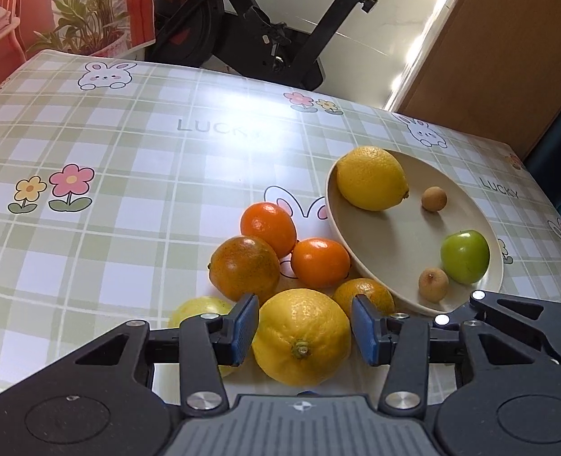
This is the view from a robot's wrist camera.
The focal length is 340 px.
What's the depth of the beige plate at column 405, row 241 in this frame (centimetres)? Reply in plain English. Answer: From where the picture was taken, the beige plate at column 405, row 241 is about 29.1 centimetres away.
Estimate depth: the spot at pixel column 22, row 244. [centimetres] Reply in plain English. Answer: Looking through the camera, the spot at pixel column 22, row 244 is about 19.0 centimetres away.
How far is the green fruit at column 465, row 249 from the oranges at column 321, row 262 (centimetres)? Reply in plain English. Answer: From the green fruit at column 465, row 249 to the oranges at column 321, row 262 it is 13.2 centimetres.
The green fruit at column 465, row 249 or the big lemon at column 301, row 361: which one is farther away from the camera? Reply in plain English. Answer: For the green fruit at column 465, row 249 versus the big lemon at column 301, row 361, the deeper object is the green fruit.
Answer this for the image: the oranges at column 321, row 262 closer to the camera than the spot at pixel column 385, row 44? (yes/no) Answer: Yes.
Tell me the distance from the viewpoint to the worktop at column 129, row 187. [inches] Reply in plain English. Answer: Relative to the camera, the worktop at column 129, row 187 sits at a depth of 9.9 inches.
